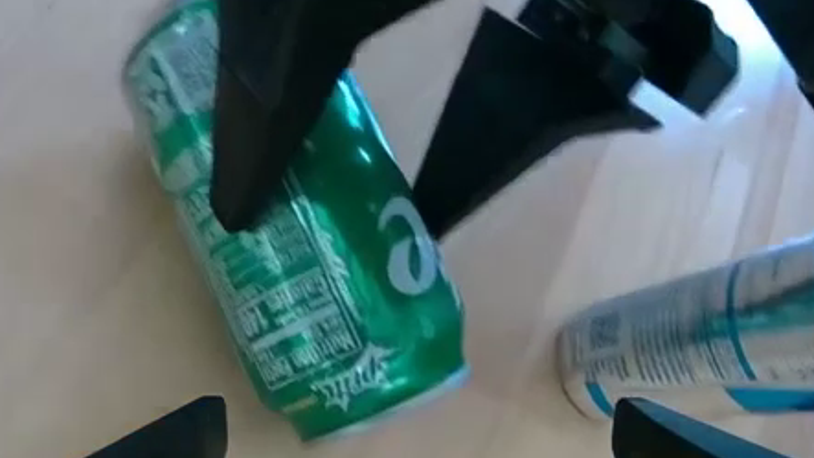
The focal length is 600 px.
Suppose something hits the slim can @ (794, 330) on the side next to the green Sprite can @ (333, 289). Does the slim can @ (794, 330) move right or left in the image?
right

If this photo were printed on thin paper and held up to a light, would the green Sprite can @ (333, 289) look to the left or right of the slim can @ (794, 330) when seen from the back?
right

